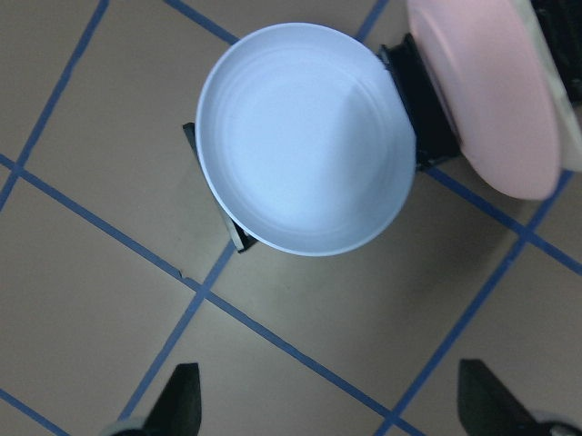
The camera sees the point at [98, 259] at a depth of 17.3 inches.
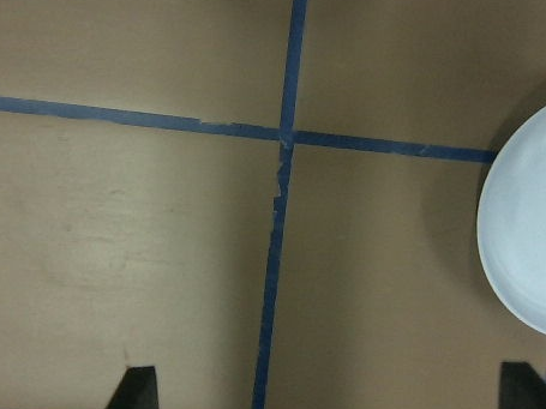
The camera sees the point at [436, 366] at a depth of 19.4 inches.
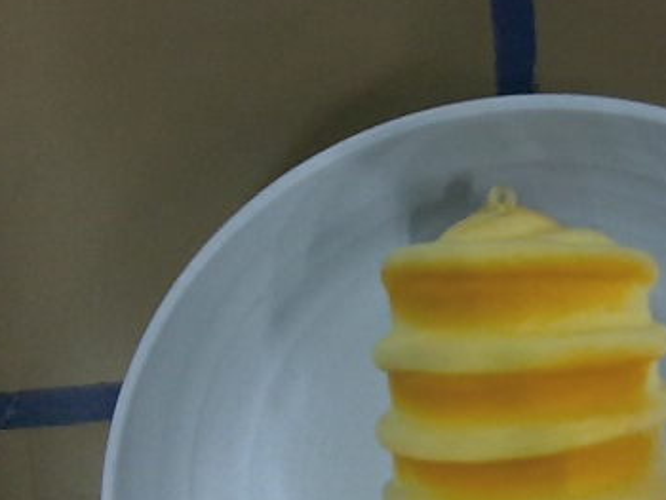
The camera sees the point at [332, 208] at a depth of 7.9 inches.
